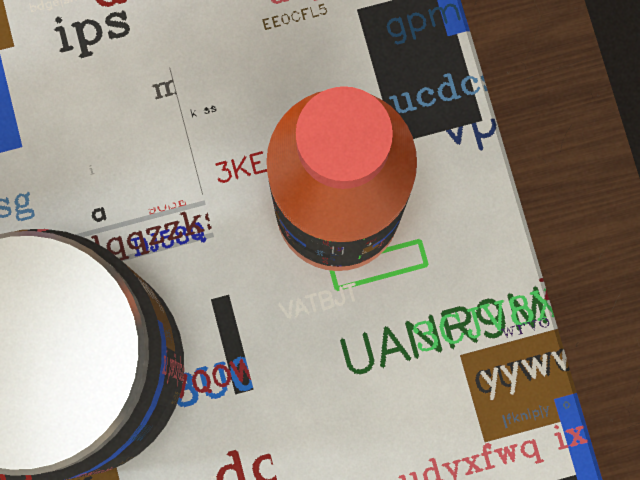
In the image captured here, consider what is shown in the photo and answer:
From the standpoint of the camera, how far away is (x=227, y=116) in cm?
55.0

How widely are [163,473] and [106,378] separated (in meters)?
0.11

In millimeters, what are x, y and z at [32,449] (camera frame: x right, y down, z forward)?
(-94, 69, 429)

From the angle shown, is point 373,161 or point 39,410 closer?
point 373,161

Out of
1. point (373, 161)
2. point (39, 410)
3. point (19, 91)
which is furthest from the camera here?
point (19, 91)

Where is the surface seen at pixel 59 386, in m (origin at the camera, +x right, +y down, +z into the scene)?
(-0.086, 0.048, 0.432)

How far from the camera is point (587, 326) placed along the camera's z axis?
1336 millimetres

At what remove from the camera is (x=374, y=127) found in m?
0.41

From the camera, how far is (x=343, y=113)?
1.336ft

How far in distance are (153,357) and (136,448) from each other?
60mm

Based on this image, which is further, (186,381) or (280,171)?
(186,381)

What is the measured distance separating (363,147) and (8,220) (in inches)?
7.87

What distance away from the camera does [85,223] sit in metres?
0.54

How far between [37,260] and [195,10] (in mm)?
164

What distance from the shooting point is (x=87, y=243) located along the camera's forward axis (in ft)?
1.50

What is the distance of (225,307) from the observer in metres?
0.54

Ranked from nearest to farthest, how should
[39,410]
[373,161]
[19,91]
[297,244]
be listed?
1. [373,161]
2. [39,410]
3. [297,244]
4. [19,91]

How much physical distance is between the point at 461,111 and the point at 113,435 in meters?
0.21

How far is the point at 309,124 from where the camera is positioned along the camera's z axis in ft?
1.33

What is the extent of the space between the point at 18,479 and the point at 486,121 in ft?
0.79

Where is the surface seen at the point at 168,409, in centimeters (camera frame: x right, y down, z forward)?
(-5.8, 6.5, 50.6)

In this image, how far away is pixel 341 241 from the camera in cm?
45.7
